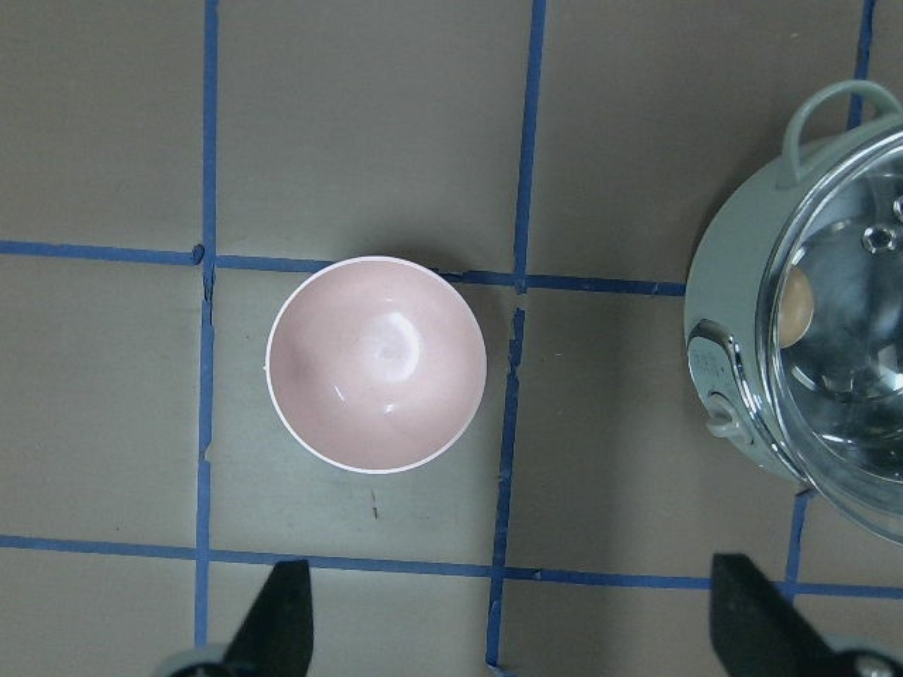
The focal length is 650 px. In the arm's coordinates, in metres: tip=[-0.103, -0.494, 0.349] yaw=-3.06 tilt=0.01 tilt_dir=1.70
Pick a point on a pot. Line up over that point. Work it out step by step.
Pot: at (795, 306)
Where the gripper would land: (472, 371)
Gap right in the image ~ 0.212 m
Gap up in the image ~ 0.046 m
Image right, in the arm's axes = (cos(yaw), sin(yaw)) = (cos(-3.06), sin(-3.06)) = (-0.997, -0.082)
Image up, in the arm's axes = (-sin(yaw), cos(yaw)) = (0.082, -0.997)
Move = gap right * image right + gap up * image up = 0.212 * (-0.997, -0.082) + 0.046 * (0.082, -0.997) = (-0.208, -0.063) m
Target = tip + move = (-0.103, -0.494) + (-0.208, -0.063) = (-0.311, -0.557) m
Length of the move = sqrt((-0.208)**2 + (-0.063)**2) = 0.217 m
Lined up to begin with (within 0.02 m)? 0.217 >= 0.02, so no
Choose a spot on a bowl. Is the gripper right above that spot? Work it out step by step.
Bowl: at (374, 367)
Where the gripper would land: (472, 371)
Gap right in the image ~ -0.075 m
Gap up in the image ~ -0.002 m
Image right, in the arm's axes = (cos(yaw), sin(yaw)) = (cos(-3.06), sin(-3.06)) = (-0.997, -0.082)
Image up, in the arm's axes = (-sin(yaw), cos(yaw)) = (0.082, -0.997)
Move = gap right * image right + gap up * image up = -0.075 * (-0.997, -0.082) + (-0.002) * (0.082, -0.997) = (0.075, 0.008) m
Target = tip + move = (-0.103, -0.494) + (0.075, 0.008) = (-0.028, -0.486) m
Length of the move = sqrt(0.075**2 + 0.008**2) = 0.075 m
Lined up (within 0.02 m)? 0.075 >= 0.02, so no
